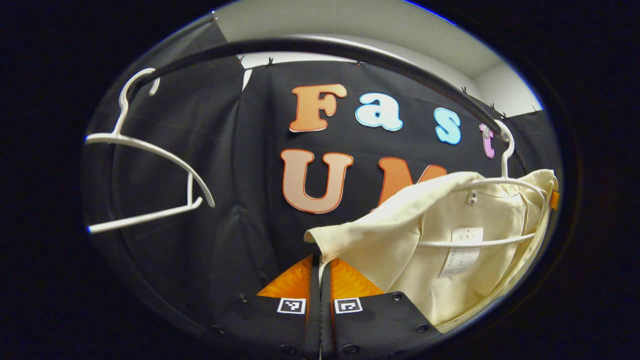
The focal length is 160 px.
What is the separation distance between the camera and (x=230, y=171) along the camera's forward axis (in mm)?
698

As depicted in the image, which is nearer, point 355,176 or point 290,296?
point 290,296

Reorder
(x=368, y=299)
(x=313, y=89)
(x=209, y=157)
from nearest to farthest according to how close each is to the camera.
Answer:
(x=368, y=299) → (x=209, y=157) → (x=313, y=89)

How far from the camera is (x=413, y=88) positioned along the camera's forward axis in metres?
0.641

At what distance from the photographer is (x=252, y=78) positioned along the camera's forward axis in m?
0.765

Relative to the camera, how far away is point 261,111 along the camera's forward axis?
29.84 inches

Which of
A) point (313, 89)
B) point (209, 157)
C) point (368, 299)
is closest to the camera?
point (368, 299)

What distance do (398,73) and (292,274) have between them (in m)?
1.120

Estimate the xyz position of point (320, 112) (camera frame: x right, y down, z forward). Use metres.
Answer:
(0.009, -0.385, 0.713)

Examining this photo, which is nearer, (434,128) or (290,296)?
(290,296)

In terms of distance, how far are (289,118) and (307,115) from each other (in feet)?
0.312

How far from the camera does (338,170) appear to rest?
0.688 metres

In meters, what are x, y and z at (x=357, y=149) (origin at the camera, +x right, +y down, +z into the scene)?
(0.172, -0.159, 0.672)

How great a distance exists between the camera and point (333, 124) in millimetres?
701

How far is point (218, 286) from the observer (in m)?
0.482

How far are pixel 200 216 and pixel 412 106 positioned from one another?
1162 millimetres

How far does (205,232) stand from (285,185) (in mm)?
449

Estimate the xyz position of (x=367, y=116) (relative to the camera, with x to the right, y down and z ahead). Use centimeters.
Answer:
(23.0, -34.8, 67.3)

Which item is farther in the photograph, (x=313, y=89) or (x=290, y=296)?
(x=313, y=89)

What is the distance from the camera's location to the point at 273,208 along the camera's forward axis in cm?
75.7

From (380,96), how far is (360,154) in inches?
15.20

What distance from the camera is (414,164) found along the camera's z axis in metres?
0.621

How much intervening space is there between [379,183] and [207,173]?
743mm
